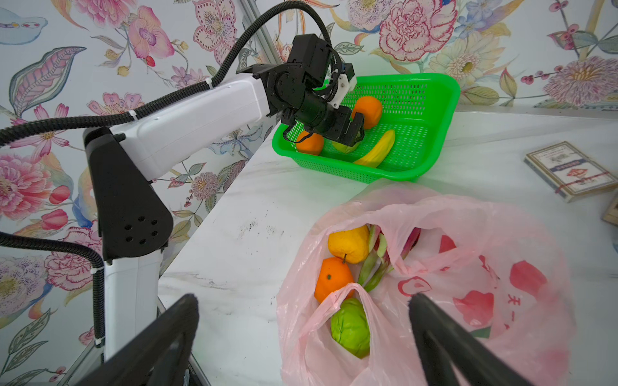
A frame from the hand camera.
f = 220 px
Q1. If the fruit at column 349, row 327 were slid right in the camera's view with the gripper held still, would the two get closer?
[A] yes
[B] no
A1. B

Q2. After spinning the image half a turn, is the bag at column 501, row 234 on the right-hand side?
[A] yes
[B] no
A2. B

